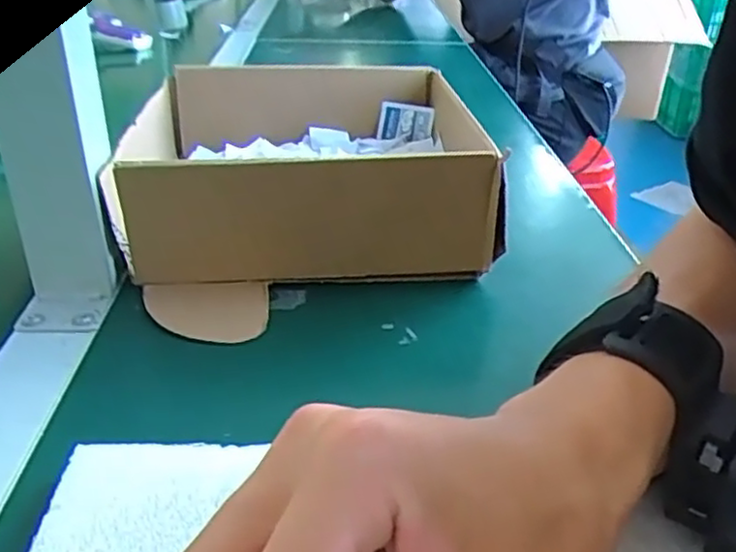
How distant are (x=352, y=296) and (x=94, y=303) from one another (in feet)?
0.45

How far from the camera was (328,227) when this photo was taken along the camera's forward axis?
380 mm

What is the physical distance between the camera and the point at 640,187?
8.189 feet

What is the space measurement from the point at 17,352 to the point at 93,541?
0.14 metres

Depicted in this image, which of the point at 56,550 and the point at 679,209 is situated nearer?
the point at 56,550

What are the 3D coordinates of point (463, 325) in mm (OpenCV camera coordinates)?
(49, 25, 362)

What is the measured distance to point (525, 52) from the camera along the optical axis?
1.21 m

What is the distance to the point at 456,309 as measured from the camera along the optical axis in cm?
37.3

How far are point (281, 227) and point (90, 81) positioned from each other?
12.3 cm

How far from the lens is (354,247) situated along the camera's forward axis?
0.39 m

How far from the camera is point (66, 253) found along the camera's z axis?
37.1cm

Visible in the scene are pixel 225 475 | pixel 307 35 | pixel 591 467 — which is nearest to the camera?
pixel 591 467

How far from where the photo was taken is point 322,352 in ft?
1.15

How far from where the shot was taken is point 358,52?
1.05 metres

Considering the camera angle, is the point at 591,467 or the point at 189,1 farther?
the point at 189,1

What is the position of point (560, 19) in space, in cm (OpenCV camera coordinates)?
(34.1, -45.4, 125.7)

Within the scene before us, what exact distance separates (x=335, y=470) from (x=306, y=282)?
0.829ft

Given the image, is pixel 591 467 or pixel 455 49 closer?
pixel 591 467

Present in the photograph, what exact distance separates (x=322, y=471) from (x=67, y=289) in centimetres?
27.7

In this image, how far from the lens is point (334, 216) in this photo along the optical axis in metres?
0.38

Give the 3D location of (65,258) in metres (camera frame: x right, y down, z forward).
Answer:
(-0.159, -0.009, 0.372)

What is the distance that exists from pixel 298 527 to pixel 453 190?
0.866ft

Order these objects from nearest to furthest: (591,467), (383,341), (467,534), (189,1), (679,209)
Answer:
(467,534)
(591,467)
(383,341)
(189,1)
(679,209)
